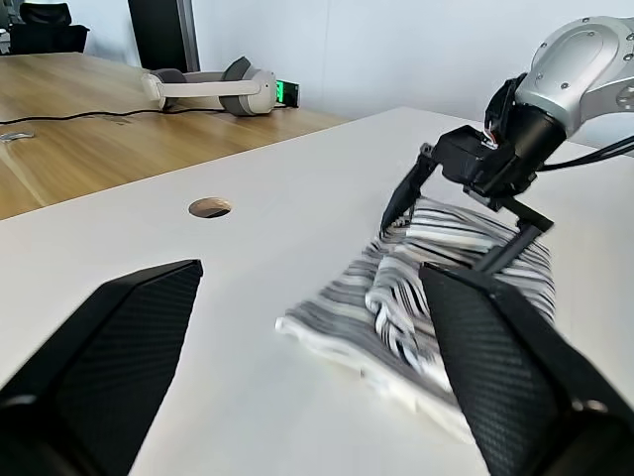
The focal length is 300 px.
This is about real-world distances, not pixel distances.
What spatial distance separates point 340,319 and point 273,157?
13.96 inches

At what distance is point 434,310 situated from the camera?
89 mm

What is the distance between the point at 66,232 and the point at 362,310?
0.287 meters

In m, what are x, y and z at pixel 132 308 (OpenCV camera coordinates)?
(-0.040, 0.012, 0.065)

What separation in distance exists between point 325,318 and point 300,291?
0.037m

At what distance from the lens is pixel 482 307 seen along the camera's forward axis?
2.60 inches

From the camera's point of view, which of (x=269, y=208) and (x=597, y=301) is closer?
(x=597, y=301)

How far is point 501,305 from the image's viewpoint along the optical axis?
0.209 feet

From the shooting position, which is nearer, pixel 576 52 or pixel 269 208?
pixel 576 52

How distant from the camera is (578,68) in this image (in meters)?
0.206

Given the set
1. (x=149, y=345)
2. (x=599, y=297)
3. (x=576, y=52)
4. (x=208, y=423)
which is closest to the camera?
(x=149, y=345)

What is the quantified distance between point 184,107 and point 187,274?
759 millimetres

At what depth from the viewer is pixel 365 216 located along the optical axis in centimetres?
35.7

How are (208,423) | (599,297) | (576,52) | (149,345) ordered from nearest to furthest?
1. (149,345)
2. (208,423)
3. (576,52)
4. (599,297)

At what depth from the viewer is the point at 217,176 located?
42.0cm

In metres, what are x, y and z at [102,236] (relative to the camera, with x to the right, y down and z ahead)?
(-0.207, -0.017, 0.287)

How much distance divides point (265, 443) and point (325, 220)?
237 mm

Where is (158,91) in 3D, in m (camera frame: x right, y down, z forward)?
(-0.347, -0.351, 0.649)

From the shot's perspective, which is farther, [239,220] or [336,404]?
[239,220]

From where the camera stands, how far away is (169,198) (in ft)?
1.170

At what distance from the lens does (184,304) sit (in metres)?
0.088

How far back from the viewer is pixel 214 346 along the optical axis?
19.9 centimetres

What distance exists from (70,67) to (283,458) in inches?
55.94
